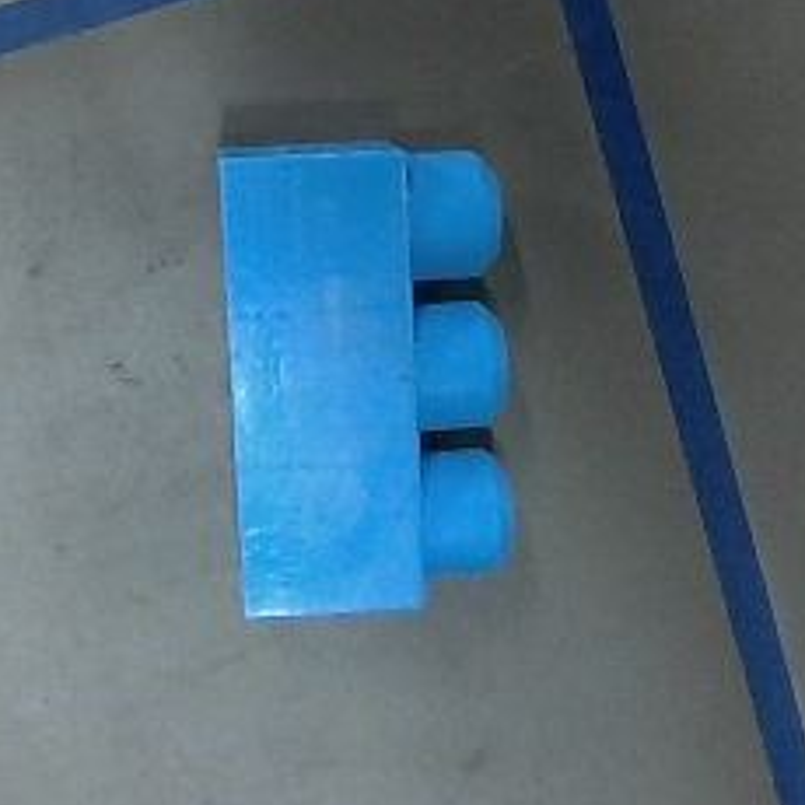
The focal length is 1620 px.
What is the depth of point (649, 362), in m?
0.363
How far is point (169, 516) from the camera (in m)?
0.360
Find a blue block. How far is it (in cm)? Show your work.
Location: (351, 372)
Endpoints: (358, 144), (378, 609)
Span in pixels = √((378 - 358)² + (609 - 144)²) = 465 px
Actual span ≈ 9.5 cm
Depth = focal length · actual span / span in pixels = 1620 · 9.5 / 465 = 33.1 cm
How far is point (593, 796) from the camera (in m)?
0.372
